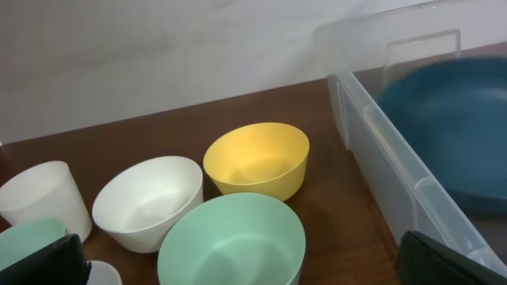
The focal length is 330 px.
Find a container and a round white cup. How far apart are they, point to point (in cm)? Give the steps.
Container: at (504, 22), depth ≈ 40.4 cm
Round white cup: at (151, 194), depth ≈ 39.3 cm
Difference in the image plane ≈ 48.7 cm
Depth difference = 40.4 − 39.3 = 1.1 cm
Straight-line distance = √(difference in the image plane² + depth difference²) = √(48.7² + 1.1²) = 48.7 cm
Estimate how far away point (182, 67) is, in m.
0.607
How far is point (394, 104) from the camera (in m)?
0.359
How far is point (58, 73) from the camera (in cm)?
61.1
